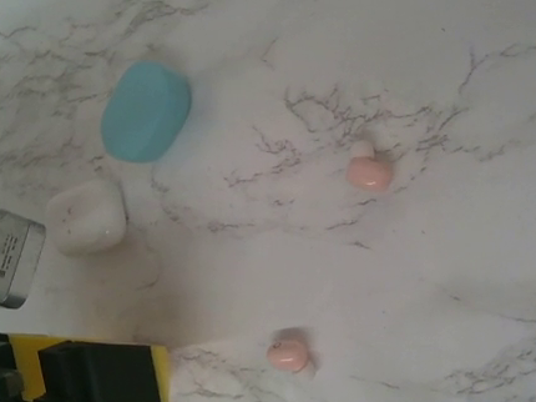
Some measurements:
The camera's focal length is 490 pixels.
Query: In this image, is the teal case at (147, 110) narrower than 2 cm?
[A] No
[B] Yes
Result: A
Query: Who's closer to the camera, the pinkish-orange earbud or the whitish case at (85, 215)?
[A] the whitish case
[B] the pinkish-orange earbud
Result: B
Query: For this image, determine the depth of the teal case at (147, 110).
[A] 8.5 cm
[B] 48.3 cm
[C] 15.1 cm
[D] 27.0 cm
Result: D
